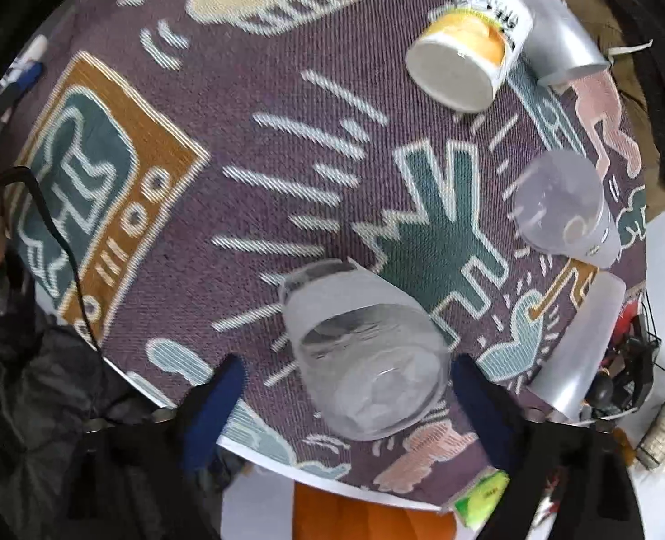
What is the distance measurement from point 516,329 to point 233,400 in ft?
0.889

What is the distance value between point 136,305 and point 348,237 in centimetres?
16.5

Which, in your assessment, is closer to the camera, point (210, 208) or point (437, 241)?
point (210, 208)

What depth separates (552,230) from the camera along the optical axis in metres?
0.172

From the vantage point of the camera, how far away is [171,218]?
0.158 m

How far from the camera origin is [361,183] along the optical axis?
0.175 m

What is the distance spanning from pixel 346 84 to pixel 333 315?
0.148 meters

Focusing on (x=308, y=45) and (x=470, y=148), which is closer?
(x=308, y=45)

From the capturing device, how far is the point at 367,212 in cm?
18.1

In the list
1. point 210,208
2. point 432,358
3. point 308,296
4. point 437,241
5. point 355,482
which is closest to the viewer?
point 432,358

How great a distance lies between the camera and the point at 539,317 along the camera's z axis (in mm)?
243

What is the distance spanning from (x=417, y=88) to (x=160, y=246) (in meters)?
0.207

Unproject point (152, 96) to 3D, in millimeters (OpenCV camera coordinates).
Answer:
(-123, -118, 131)

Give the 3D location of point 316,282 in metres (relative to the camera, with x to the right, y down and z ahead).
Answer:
(-0.009, 0.007, 0.146)

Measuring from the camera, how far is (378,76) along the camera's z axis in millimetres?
155

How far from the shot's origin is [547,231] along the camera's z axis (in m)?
0.180

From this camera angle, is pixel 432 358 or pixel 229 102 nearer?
pixel 432 358

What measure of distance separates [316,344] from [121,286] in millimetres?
163

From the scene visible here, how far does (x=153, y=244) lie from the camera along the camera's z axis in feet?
0.526

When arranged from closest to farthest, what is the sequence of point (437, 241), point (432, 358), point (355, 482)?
point (432, 358) → point (437, 241) → point (355, 482)

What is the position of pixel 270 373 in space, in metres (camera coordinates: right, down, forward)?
(-0.049, 0.080, 0.202)

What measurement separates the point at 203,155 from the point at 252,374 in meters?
0.162

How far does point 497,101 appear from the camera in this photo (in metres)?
0.170
